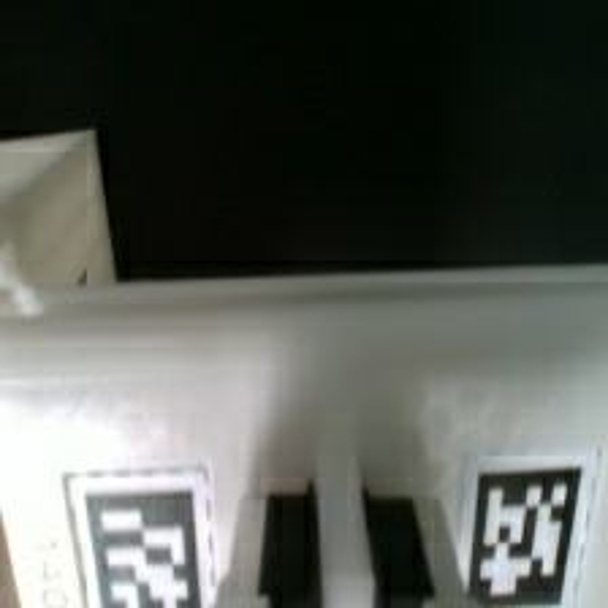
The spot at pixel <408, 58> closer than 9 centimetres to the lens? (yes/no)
No
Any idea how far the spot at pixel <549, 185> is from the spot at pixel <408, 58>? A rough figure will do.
5 centimetres
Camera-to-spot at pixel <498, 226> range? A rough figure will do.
14 centimetres
